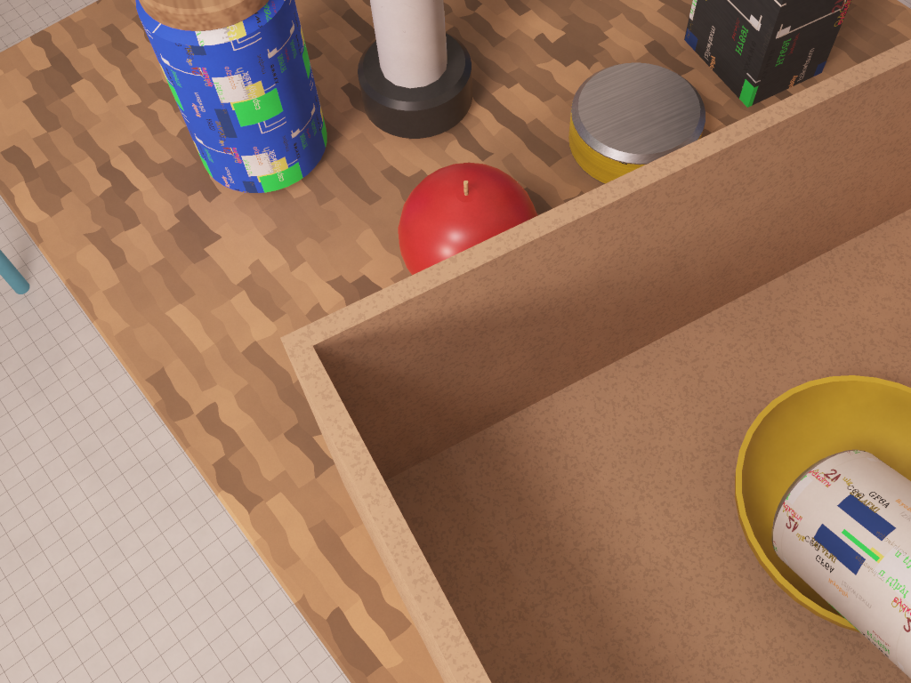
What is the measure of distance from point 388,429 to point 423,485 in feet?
0.21

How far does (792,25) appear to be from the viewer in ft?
1.90

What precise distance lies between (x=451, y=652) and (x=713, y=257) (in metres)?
0.27

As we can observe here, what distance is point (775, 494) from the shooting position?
0.49m

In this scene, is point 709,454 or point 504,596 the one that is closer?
point 504,596

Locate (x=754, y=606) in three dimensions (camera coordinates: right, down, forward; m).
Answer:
(0.152, 0.135, 0.472)

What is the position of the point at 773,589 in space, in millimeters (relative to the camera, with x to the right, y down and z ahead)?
(162, 127, 476)

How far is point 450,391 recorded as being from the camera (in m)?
0.46

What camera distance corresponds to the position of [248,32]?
50.0 centimetres

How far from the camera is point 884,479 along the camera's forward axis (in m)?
0.41

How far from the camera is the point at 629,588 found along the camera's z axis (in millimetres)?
479

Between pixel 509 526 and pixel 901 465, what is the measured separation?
0.690 ft

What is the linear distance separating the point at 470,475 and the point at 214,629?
3.409ft

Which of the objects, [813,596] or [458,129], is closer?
[813,596]

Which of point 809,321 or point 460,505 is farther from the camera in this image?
point 809,321

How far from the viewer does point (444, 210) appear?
512 millimetres

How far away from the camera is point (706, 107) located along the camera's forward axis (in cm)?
63.5
